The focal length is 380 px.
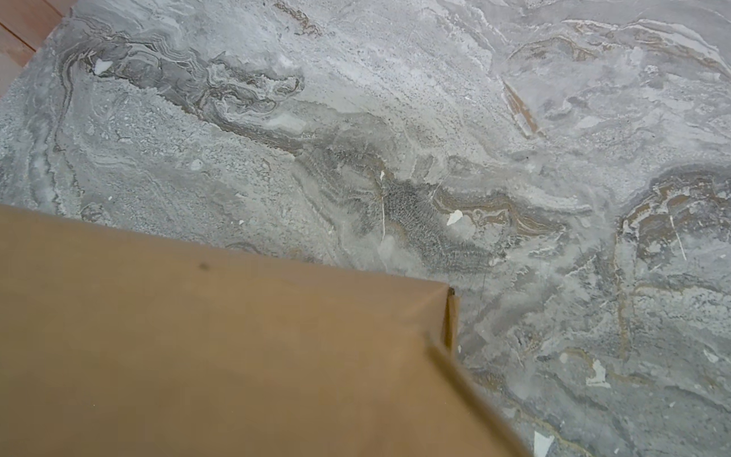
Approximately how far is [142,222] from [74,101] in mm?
171

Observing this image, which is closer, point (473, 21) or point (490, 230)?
point (490, 230)

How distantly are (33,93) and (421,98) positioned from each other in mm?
398

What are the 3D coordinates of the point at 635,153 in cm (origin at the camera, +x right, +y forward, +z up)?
(18.4, 24.1, 4.8)

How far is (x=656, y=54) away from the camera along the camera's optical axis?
25.9 centimetres

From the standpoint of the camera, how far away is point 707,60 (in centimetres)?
24.8

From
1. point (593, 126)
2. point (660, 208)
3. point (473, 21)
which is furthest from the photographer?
point (473, 21)

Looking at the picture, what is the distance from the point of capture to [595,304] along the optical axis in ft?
0.722

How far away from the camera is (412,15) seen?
0.328 meters

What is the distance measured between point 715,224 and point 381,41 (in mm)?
276

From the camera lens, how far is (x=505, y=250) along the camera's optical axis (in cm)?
24.3

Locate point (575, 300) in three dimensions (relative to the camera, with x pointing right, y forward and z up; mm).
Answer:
(127, 223, -40)

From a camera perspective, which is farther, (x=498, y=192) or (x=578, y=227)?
(x=498, y=192)

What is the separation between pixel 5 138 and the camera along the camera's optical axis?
398mm

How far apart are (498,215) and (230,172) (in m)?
0.211

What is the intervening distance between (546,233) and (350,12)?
25.8cm

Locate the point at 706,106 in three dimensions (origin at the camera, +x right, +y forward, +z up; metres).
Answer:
(0.237, 0.238, 0.079)

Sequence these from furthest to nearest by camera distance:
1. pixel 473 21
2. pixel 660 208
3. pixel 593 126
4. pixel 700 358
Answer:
pixel 473 21 → pixel 593 126 → pixel 660 208 → pixel 700 358

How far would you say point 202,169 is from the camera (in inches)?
12.80

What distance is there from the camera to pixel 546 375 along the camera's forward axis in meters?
0.216

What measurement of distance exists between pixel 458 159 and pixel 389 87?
8.7 centimetres

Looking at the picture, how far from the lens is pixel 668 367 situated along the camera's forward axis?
20.1cm

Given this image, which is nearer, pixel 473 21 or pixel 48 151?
pixel 473 21
